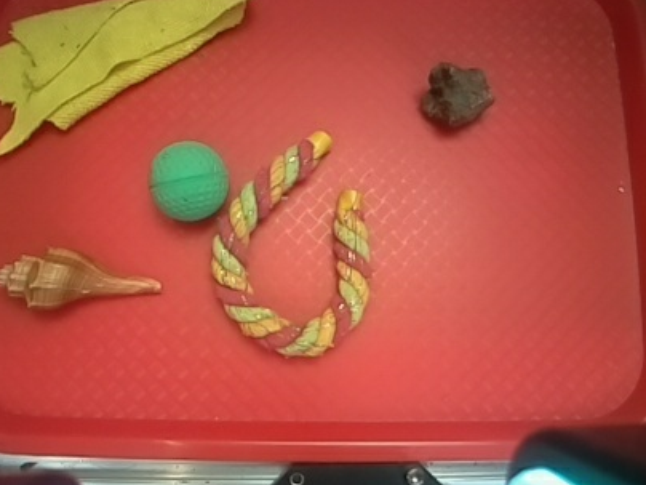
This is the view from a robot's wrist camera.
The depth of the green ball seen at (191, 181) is 10.0 inches.
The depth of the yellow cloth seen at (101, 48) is 11.4 inches.
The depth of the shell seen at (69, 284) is 10.1 inches.
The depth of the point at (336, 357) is 10.6 inches.
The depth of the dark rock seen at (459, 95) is 10.8 inches.
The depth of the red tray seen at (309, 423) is 10.3 inches.
